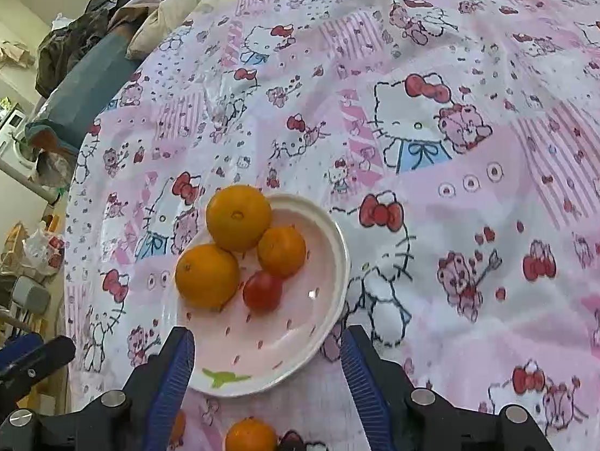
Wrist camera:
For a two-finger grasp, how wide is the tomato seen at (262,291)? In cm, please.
Close to 3.3 cm.
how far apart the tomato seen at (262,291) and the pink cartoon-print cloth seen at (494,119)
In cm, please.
Somewhere around 25.5 cm.
